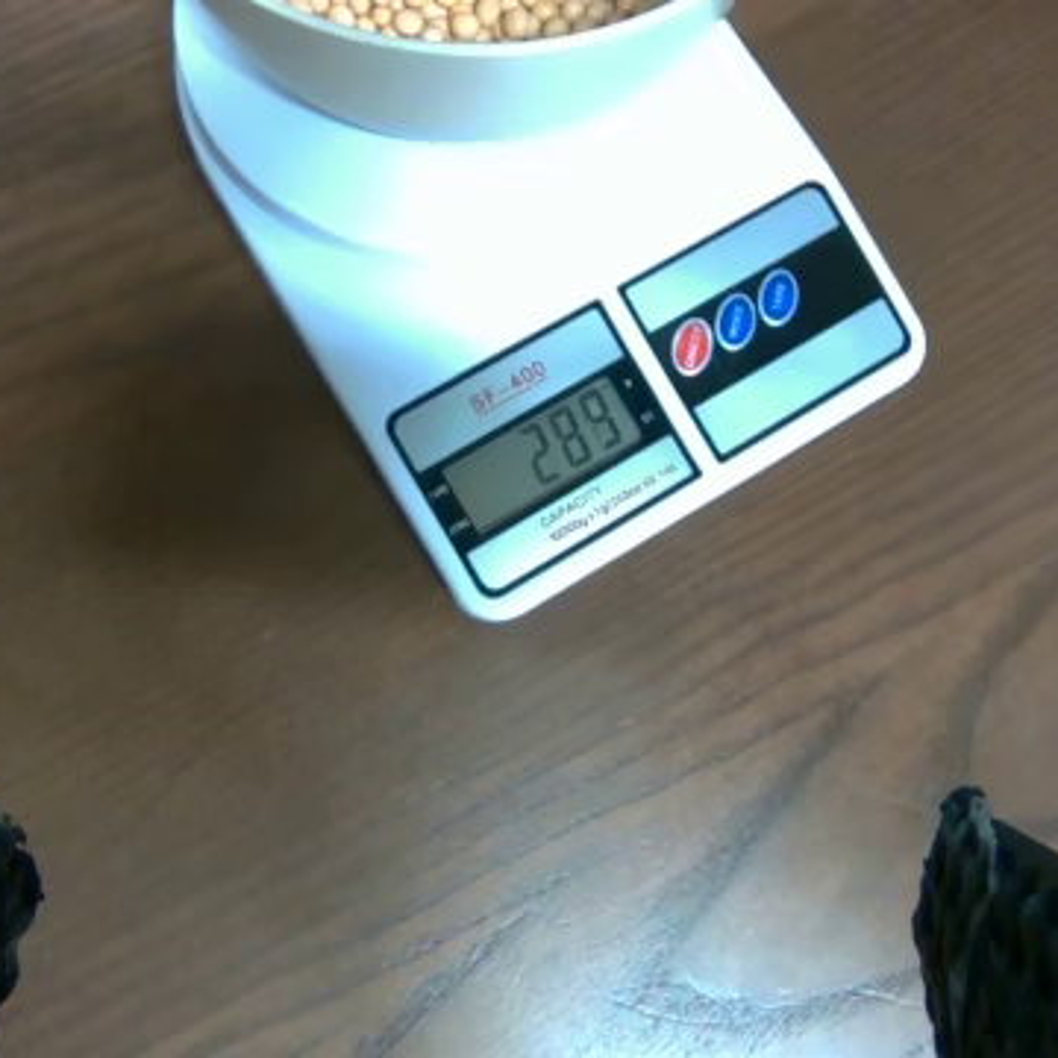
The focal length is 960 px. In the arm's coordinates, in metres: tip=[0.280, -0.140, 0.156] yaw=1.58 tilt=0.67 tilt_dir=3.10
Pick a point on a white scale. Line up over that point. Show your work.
White scale: at (598, 304)
Going straight down, the gripper lands at: (451, 787)
Offset right in the picture: about 0.037 m
Offset up in the picture: about 0.128 m
Picture right, in the arm's axes = (cos(yaw), sin(yaw)) = (cos(1.58), sin(1.58)) = (-0.009, 1.000)
Picture up, in the arm's axes = (-sin(yaw), cos(yaw)) = (-1.000, -0.009)
Move = offset right * picture right + offset up * picture up = 0.037 * (-0.009, 1.000) + 0.128 * (-1.000, -0.009) = (-0.128, 0.036) m
Target = tip + move = (0.280, -0.140) + (-0.128, 0.036) = (0.152, -0.104) m
Length of the move = sqrt((-0.128)^2 + 0.036^2) = 0.133 m
Lined up before the move (within 0.02 m)? 0.133 >= 0.02, so no
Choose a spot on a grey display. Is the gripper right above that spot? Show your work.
Grey display: at (577, 436)
Going straight down, the gripper lands at: (451, 787)
Offset right in the picture: about 0.032 m
Offset up in the picture: about 0.092 m
Picture right, in the arm's axes = (cos(yaw), sin(yaw)) = (cos(1.58), sin(1.58)) = (-0.009, 1.000)
Picture up, in the arm's axes = (-sin(yaw), cos(yaw)) = (-1.000, -0.009)
Move = offset right * picture right + offset up * picture up = 0.032 * (-0.009, 1.000) + 0.092 * (-1.000, -0.009) = (-0.092, 0.031) m
Target = tip + move = (0.280, -0.140) + (-0.092, 0.031) = (0.188, -0.109) m
Length of the move = sqrt((-0.092)^2 + 0.031^2) = 0.097 m
Lined up (within 0.02 m)? 0.097 >= 0.02, so no
